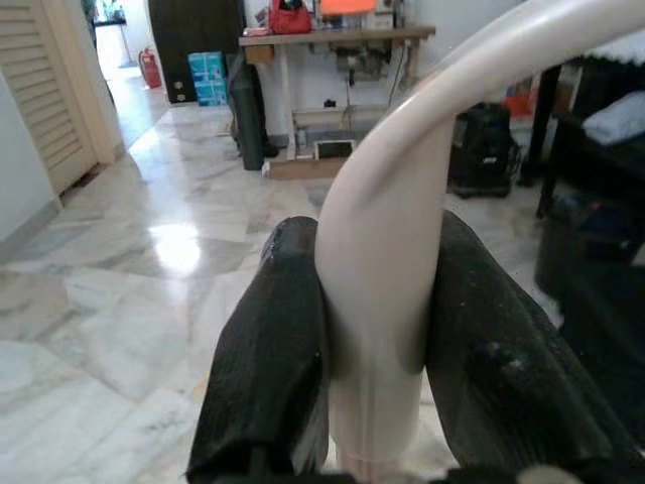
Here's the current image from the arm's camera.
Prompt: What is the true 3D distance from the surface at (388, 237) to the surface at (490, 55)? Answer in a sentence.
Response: I'd say 0.043 m.

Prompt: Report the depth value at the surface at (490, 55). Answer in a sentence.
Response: The surface at (490, 55) sits about 0.077 m away.

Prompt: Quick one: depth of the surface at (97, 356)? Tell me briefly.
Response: 1.176 m or so.

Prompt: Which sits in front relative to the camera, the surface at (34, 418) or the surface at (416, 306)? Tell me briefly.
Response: The surface at (416, 306), it seems.

